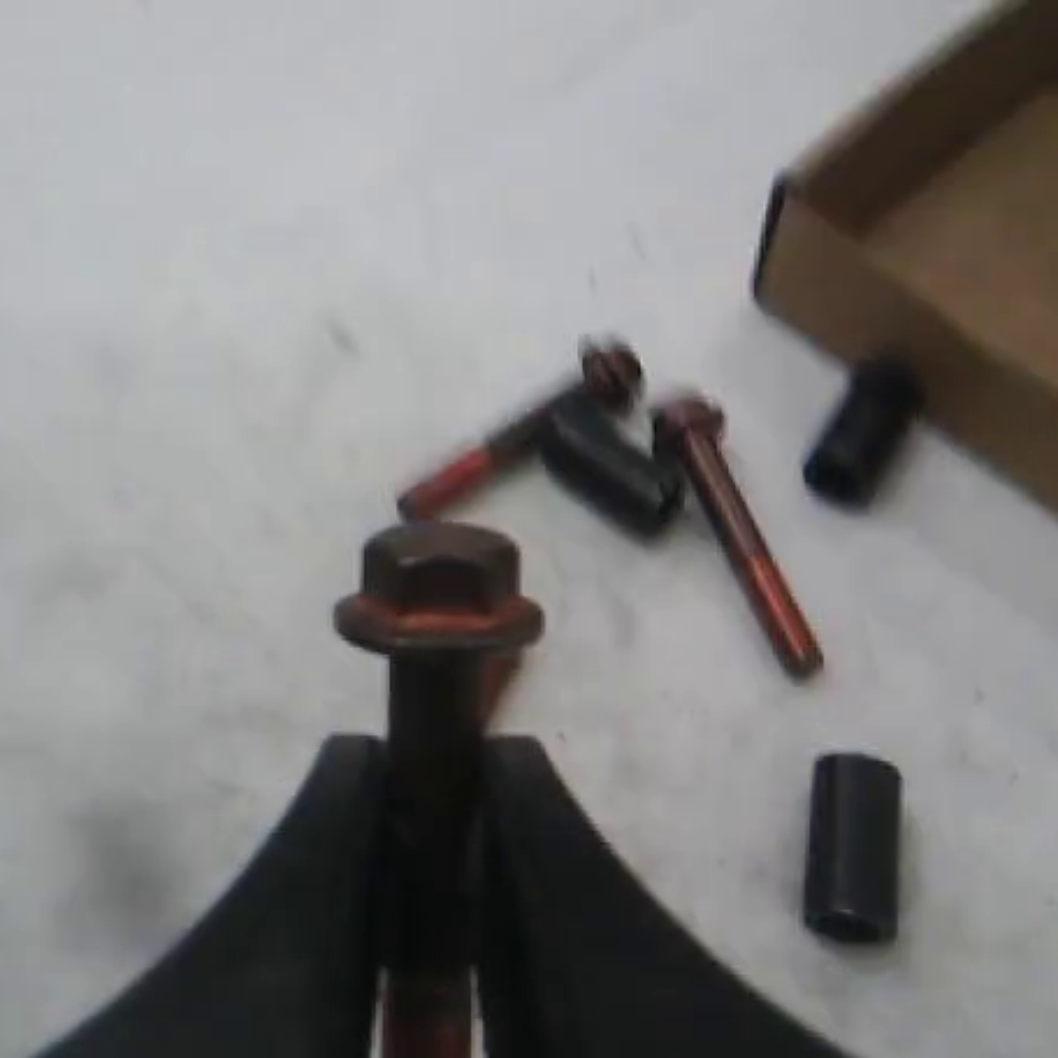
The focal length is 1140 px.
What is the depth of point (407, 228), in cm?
34.5
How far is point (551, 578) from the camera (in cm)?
28.0
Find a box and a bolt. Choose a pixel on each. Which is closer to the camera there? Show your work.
Box: at (973, 233), depth ~ 33.6 cm
Bolt: at (690, 423), depth ~ 28.5 cm
Comparison: 28.5 < 33.6
Closer to the camera: bolt
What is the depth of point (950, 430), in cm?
29.9
